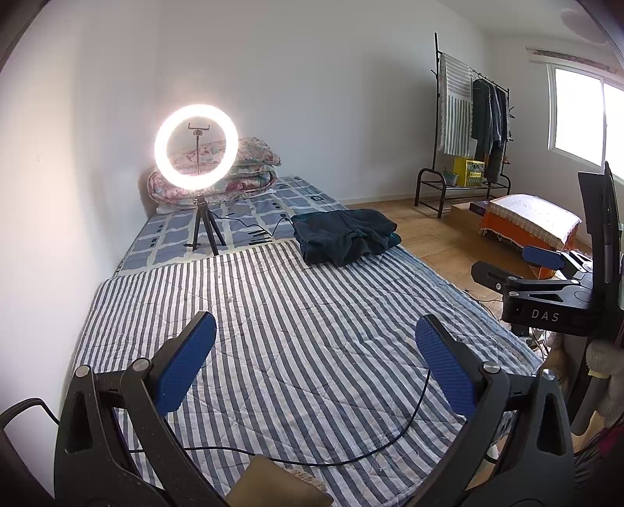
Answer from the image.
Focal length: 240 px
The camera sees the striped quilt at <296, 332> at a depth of 0.48 meters.
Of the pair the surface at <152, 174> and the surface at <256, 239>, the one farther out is the surface at <152, 174>.
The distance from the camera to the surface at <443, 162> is 2.11 meters.
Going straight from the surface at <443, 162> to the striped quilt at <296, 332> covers 2.40 meters.
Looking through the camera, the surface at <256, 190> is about 1.28 meters away.
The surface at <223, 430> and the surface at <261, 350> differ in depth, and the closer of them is the surface at <223, 430>.
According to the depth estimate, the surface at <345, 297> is 0.57 meters from the camera.
